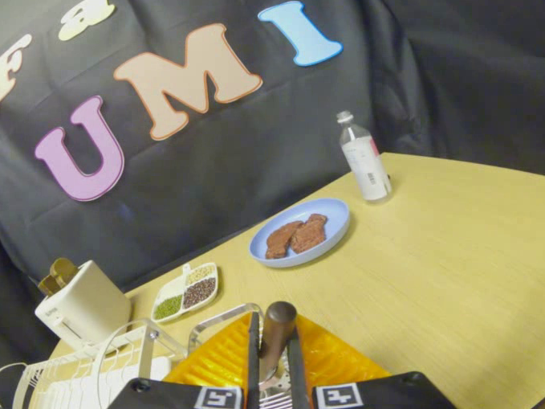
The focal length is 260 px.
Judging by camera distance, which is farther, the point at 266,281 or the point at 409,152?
the point at 409,152

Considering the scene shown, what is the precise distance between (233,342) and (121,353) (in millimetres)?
443

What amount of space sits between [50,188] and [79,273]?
0.461 metres

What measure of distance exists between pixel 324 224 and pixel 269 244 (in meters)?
0.118

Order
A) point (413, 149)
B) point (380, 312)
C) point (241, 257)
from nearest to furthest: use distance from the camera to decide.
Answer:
point (380, 312), point (241, 257), point (413, 149)

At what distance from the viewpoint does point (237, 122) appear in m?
0.752

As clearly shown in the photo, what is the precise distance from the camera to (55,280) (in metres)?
0.392

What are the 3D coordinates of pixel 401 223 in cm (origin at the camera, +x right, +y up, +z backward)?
(21.4, -3.5, -39.9)

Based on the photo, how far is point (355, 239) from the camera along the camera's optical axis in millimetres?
426

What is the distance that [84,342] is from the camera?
32.6 cm

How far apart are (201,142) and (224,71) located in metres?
0.270

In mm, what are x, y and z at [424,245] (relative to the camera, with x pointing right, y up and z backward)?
(212, -63, -320)

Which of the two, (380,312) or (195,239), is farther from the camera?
(195,239)

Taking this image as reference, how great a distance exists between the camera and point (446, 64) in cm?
65.2

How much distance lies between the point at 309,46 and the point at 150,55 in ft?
1.685

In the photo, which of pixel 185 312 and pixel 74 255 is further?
pixel 74 255

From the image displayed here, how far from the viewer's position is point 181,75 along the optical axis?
26.89 inches

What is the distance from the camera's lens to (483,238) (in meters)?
0.255

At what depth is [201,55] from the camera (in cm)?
67.9

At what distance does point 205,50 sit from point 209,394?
90.1 cm

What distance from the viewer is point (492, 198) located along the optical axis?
0.304m

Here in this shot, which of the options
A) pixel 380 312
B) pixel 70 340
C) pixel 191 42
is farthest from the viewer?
pixel 191 42

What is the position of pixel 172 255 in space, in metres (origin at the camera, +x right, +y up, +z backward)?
(-0.321, -0.187, -0.790)
